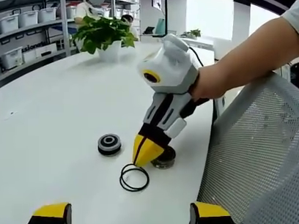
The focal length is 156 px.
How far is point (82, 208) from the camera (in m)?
0.195
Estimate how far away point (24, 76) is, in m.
0.807
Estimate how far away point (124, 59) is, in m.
0.867
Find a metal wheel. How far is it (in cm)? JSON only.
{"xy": [109, 143], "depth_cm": 26.8}
